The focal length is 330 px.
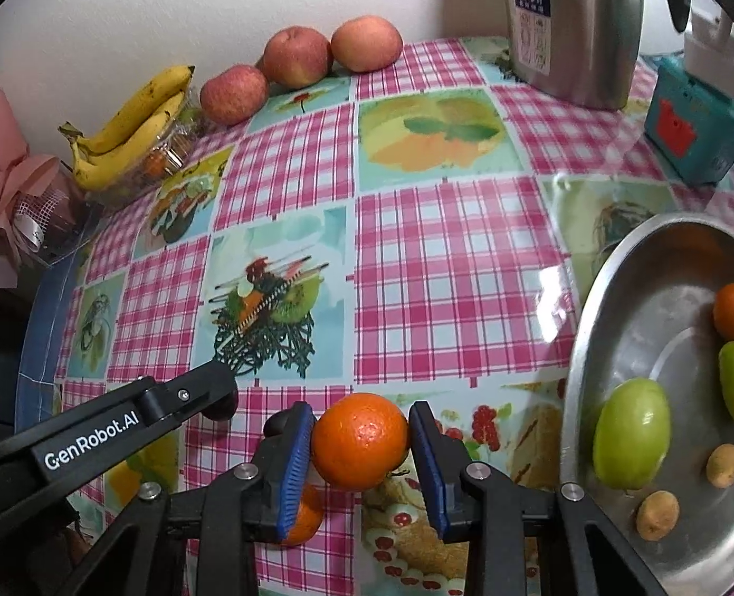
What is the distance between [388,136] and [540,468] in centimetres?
23.8

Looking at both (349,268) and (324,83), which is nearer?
(349,268)

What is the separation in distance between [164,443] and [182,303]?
0.11 meters

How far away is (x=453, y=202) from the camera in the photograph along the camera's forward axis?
19.0 centimetres

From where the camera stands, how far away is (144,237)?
276 millimetres

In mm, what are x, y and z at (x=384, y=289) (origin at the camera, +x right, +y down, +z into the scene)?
(10, -5, 180)

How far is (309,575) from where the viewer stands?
12.6 cm

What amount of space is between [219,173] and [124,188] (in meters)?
0.17

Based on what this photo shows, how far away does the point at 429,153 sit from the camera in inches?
8.25

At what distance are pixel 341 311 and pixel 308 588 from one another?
163mm

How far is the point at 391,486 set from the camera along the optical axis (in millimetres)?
139

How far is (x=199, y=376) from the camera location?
5.14 inches

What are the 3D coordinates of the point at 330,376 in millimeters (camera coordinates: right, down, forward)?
(-19, 42, 169)

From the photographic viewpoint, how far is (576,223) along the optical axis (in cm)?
16.3

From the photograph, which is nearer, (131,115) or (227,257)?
(227,257)

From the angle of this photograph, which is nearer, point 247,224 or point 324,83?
point 247,224

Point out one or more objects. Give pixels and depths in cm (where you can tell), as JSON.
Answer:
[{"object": "teal box", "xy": [692, 119]}, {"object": "steel bowl", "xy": [591, 301], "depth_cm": 11.6}, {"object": "pink wrapped bouquet", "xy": [10, 201]}, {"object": "steel kettle", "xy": [574, 29]}]

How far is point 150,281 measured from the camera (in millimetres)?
248
